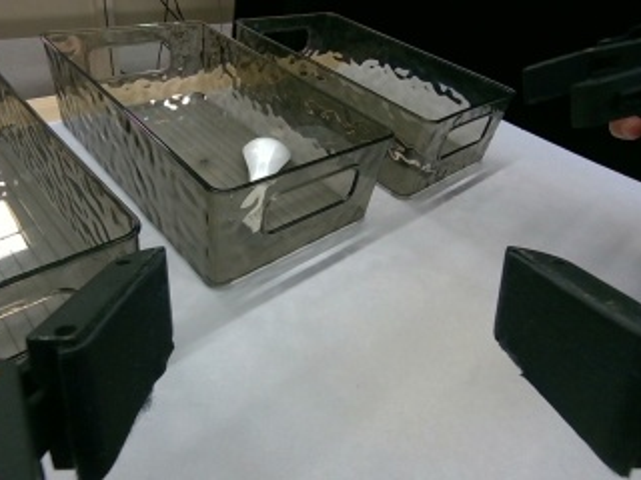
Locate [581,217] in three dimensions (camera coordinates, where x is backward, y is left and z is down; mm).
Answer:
(-425, -250, -22)

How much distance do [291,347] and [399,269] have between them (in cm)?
11.0

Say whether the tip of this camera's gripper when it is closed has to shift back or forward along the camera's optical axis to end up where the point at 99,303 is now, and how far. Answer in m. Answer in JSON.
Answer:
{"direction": "back", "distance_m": 0.048}

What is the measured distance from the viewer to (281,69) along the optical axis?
372 mm

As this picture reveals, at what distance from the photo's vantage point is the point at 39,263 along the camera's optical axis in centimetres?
25.9

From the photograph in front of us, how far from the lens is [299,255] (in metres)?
0.312

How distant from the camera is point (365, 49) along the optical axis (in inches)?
21.06

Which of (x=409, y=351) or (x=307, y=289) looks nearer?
(x=409, y=351)

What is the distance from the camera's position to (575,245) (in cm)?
38.8

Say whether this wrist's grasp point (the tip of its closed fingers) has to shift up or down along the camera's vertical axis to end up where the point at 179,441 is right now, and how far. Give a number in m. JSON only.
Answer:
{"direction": "down", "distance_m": 0.087}

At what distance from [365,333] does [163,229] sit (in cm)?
15.2

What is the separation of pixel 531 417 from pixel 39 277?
25.8 cm

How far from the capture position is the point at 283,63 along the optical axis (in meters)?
0.426

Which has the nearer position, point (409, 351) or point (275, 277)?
point (409, 351)

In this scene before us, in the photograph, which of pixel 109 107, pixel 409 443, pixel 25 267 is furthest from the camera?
pixel 109 107

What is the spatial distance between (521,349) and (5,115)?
14.40 inches

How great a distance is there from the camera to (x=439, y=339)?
279mm

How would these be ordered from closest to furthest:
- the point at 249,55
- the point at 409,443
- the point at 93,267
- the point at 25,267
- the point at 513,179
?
1. the point at 93,267
2. the point at 409,443
3. the point at 25,267
4. the point at 249,55
5. the point at 513,179

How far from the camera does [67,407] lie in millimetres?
58

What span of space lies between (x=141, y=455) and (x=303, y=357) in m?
0.096

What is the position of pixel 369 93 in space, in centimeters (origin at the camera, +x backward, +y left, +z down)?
(-36.8, -4.1, -12.4)

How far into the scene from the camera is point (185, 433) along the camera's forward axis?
20.4 centimetres

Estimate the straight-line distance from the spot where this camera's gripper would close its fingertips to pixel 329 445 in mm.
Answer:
137

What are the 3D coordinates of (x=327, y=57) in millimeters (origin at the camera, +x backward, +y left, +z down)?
(-578, -9, -244)

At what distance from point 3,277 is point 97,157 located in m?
0.134

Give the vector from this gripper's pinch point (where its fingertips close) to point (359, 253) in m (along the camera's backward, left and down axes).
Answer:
(-0.212, -0.025, 0.002)
